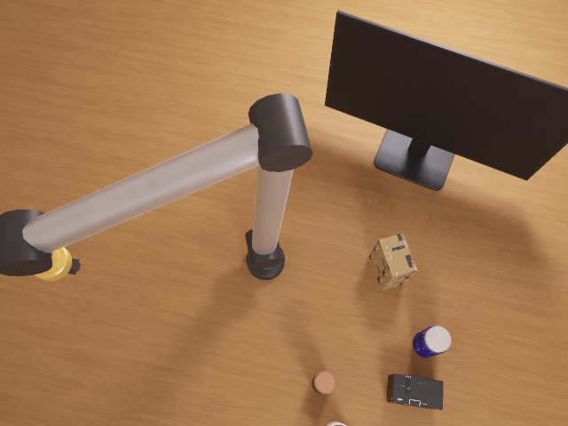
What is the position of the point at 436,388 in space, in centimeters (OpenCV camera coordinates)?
(37.2, 42.8, 120.3)

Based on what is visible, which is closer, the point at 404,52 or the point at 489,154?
the point at 404,52

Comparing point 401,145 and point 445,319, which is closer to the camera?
point 445,319

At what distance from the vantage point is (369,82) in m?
1.284

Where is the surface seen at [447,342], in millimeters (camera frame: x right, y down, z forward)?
(397, 313, 1194)

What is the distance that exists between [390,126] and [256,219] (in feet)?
1.939

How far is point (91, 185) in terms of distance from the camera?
1.487m

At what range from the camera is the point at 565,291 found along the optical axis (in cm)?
136.5

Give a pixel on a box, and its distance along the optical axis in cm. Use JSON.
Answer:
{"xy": [392, 262], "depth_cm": 123.0}

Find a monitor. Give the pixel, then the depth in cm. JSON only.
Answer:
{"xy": [442, 104], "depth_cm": 123.9}

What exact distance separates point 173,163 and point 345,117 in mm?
922

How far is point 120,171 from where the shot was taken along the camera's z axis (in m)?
1.503

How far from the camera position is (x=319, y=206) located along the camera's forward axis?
4.788ft

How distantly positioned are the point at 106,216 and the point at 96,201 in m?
0.028

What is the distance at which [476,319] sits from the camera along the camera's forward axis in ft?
4.394

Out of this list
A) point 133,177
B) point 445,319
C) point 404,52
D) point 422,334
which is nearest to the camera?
point 133,177

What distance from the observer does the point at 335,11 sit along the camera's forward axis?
1.720 metres

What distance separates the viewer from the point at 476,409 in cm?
125.8

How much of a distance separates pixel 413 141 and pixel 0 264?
1.110 metres
